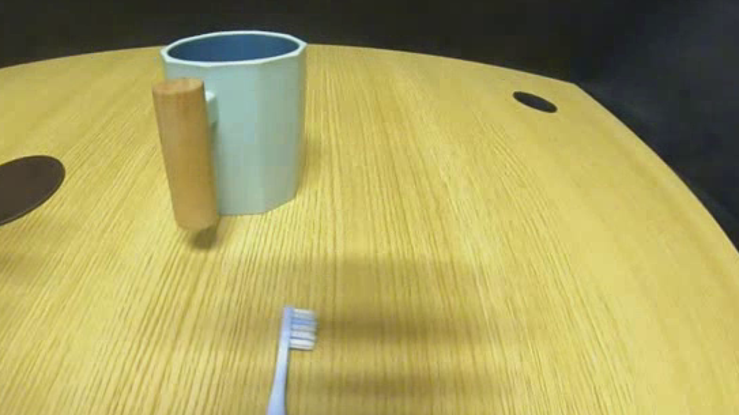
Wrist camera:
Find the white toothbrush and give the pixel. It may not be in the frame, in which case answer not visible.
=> (x=282, y=399)
